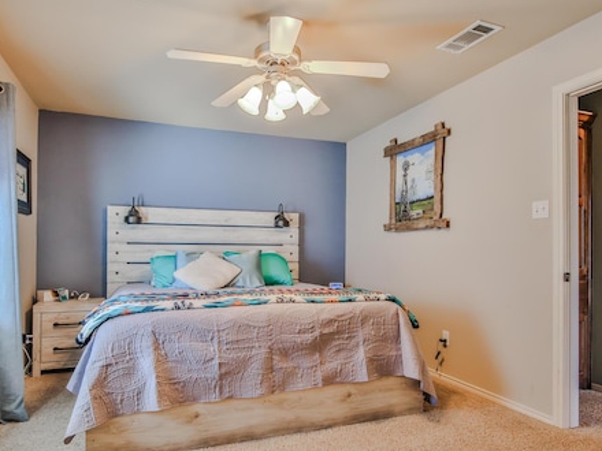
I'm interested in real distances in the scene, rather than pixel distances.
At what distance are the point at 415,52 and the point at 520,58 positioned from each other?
695mm

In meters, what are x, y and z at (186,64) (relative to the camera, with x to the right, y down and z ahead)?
(-0.81, -1.12, 2.78)

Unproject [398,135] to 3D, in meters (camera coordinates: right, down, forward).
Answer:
(0.92, -0.84, 3.89)

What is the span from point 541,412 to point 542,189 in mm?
1384

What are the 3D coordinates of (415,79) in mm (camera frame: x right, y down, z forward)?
(848, -1089, 3115)

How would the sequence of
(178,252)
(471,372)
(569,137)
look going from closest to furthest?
(569,137) < (471,372) < (178,252)

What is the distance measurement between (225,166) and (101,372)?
2.84m

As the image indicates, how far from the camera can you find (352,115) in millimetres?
3887

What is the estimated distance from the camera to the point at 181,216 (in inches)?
158

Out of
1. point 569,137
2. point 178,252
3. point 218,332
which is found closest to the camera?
point 218,332

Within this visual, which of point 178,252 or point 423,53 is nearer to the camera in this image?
point 423,53

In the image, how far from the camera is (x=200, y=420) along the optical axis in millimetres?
1964

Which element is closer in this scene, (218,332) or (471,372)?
(218,332)

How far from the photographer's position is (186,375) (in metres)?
1.95

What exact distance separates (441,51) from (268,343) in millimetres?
2149

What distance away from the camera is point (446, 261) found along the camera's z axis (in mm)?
3275

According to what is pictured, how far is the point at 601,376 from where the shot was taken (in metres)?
3.10

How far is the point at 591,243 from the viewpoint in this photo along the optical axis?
325 cm

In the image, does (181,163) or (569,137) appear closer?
(569,137)

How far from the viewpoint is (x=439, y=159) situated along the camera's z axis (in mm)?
3348

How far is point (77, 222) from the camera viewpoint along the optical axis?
3.71 m

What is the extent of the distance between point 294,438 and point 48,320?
7.41 ft

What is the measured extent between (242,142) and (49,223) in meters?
2.10
